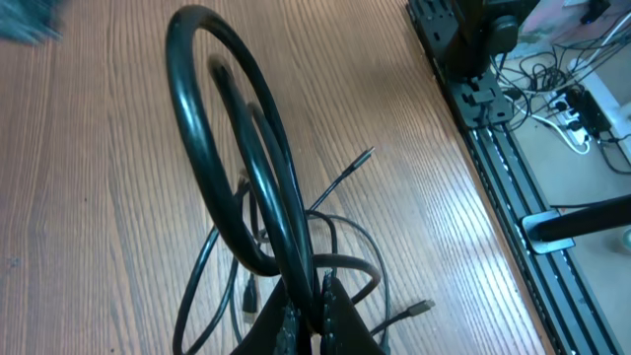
The white power strip at pixel (573,135) closer than the black rail at pixel (503,169)?
Answer:
No
How far into the scene is pixel (148,196), counting from the camera?
Answer:
42.0 cm
what's the real distance the white power strip at pixel (573,135) to the black rail at pixel (503,169)
Answer:
133.6 cm
depth from camera for pixel (525,56)
Answer:
153.8 cm
In this picture, how far from the camera is pixel (505,306)?
Answer:
37.3 cm
